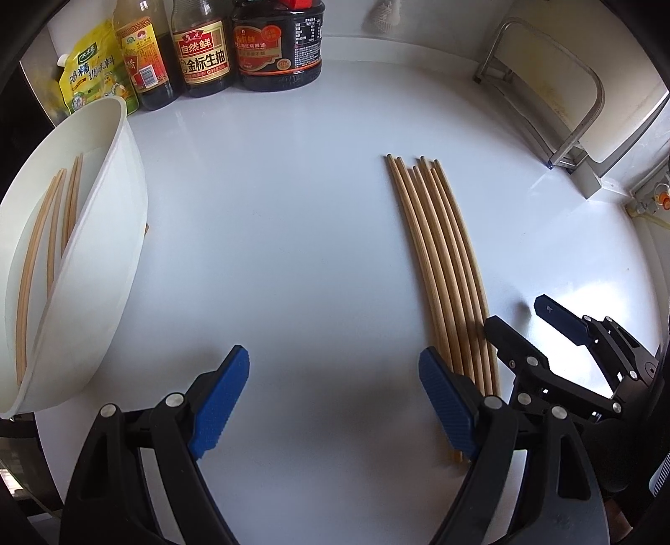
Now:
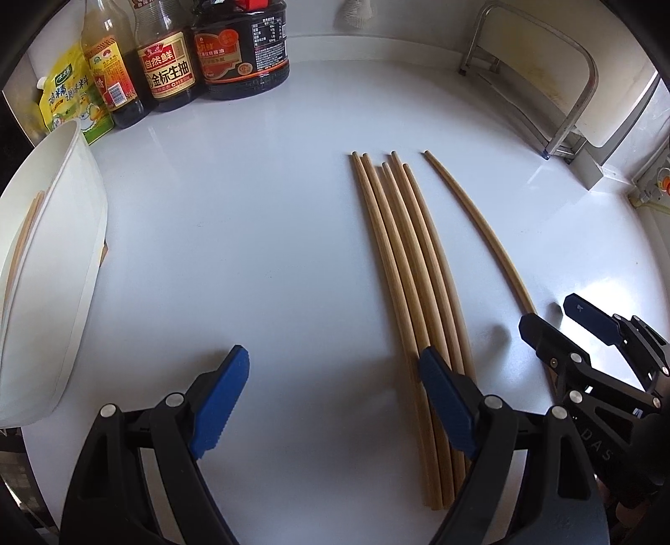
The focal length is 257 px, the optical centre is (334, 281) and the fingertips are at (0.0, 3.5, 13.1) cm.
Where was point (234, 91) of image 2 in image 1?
[269, 83]
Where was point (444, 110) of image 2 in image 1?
[462, 119]
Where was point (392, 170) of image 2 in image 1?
[422, 173]
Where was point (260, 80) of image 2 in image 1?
[295, 75]
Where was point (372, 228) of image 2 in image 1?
[408, 226]
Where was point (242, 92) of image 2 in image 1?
[277, 85]
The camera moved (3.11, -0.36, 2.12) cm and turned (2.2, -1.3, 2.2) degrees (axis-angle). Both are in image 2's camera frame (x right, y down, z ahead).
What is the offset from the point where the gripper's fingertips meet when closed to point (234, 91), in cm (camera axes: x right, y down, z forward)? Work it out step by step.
Same point in image 1: (269, 83)
Lens distortion: too large to triangulate
Depth by eye ≈ 19.8 cm
Right of the camera ≈ -10.5 cm
Down from the camera ≈ -19.8 cm
From the fingertips = (right, down, depth) − fingertips = (-10.5, -19.8, 19.8) − (0.0, 3.5, 13.1) = (-10.5, -23.3, 6.7) cm
Between the fingers? no
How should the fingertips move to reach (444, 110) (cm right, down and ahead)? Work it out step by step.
Same point in image 1: (462, 119)
Lens distortion: too large to triangulate
Depth by eye ≈ 21.8 cm
Right of the camera ≈ 12.1 cm
Down from the camera ≈ -18.7 cm
From the fingertips = (right, down, depth) − fingertips = (12.1, -18.7, 21.8) − (0.0, 3.5, 13.1) = (12.1, -22.2, 8.7) cm
Between the fingers? no
